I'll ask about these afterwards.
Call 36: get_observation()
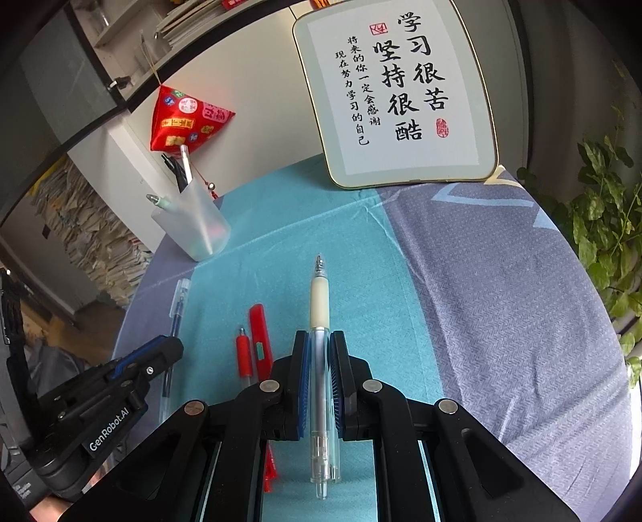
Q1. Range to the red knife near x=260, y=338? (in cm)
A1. 19.3 cm

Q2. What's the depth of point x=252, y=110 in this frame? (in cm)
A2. 47.6 cm

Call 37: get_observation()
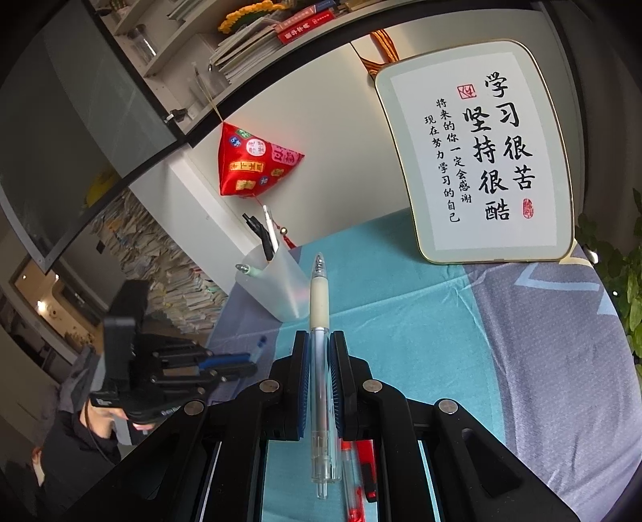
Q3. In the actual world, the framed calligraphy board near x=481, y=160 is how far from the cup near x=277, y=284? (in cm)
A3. 27.3 cm

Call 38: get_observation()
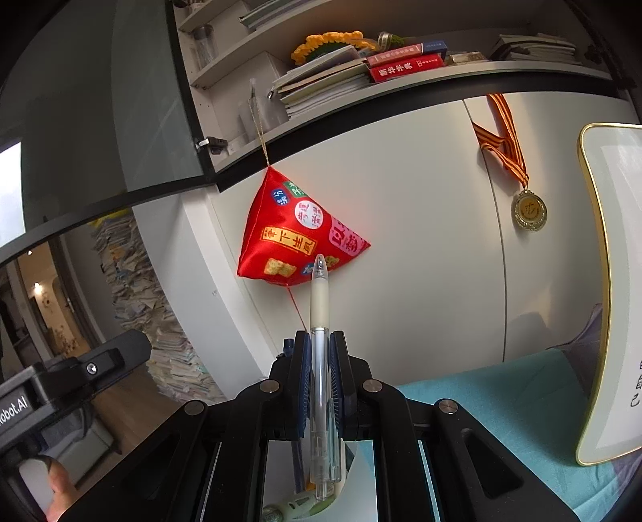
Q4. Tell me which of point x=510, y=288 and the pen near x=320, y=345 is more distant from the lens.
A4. Point x=510, y=288

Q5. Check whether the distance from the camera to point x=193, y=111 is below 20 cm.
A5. No

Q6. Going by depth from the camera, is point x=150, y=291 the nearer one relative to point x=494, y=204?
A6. No

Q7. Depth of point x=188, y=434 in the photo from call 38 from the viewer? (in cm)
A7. 5.1 cm

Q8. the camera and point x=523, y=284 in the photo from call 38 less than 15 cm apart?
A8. No

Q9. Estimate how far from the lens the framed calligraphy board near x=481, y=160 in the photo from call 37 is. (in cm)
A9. 19.0 cm

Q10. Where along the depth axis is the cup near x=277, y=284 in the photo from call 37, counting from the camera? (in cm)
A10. 30.1 cm

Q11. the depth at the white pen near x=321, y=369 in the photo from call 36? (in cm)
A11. 10.9 cm

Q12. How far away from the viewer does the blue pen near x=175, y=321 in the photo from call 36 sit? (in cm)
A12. 25.9 cm

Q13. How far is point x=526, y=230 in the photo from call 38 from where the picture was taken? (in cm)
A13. 29.9 cm

